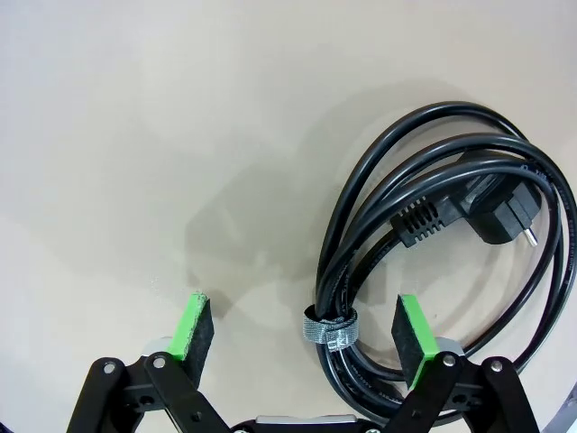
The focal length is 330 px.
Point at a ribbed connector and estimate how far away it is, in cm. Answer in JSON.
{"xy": [419, 225], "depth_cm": 12.6}
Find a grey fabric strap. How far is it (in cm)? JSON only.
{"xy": [328, 326], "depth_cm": 13.1}
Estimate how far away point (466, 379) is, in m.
0.085
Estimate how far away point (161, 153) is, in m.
0.130
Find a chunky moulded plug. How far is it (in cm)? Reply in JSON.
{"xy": [499, 212], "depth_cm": 11.3}
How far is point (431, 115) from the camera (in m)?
0.122
